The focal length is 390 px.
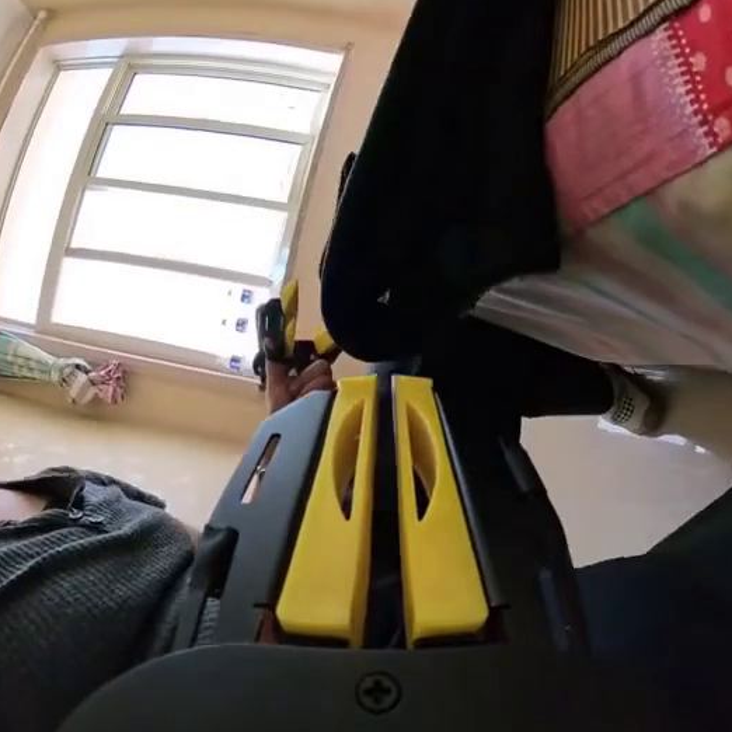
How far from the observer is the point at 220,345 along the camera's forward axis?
202.9 cm

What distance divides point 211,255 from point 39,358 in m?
1.078

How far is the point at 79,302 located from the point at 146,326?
488 millimetres

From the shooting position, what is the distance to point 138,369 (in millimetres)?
1857

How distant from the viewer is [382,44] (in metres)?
1.772

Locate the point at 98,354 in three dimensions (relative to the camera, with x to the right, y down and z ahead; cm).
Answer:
(-143.5, -8.3, 184.3)

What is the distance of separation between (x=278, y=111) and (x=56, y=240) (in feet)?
5.003

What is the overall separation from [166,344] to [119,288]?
0.450 meters

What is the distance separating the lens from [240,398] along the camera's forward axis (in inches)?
76.00

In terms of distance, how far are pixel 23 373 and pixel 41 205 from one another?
3.578ft

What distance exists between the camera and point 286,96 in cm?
199.7

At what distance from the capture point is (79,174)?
1.878m

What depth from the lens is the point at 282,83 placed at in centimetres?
196.7

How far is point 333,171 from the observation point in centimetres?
187.7

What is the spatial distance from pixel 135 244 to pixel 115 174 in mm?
490

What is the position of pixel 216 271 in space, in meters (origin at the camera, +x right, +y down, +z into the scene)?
(-0.803, -0.516, 2.014)

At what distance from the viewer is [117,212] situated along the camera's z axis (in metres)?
1.947

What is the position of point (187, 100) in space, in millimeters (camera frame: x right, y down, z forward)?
(-1075, -1607, 1941)
